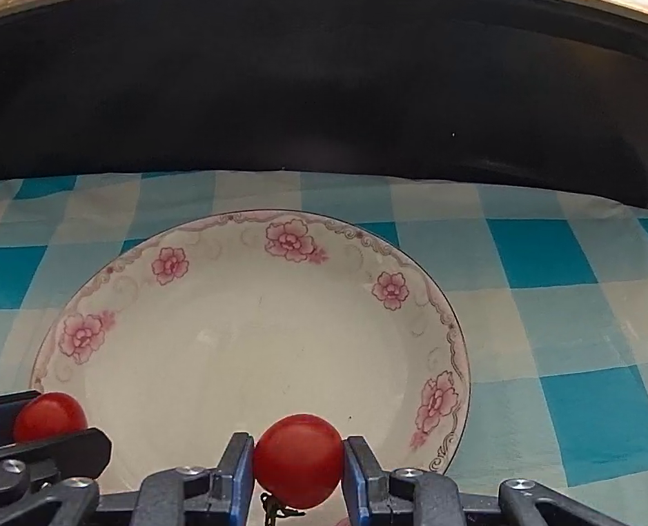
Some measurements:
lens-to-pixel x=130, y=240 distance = 30.7 centimeters
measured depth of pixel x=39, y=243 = 30.7 centimeters
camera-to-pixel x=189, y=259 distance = 26.0 centimeters
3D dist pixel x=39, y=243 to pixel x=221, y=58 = 16.9 centimeters
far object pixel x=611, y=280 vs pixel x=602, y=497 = pixel x=611, y=280
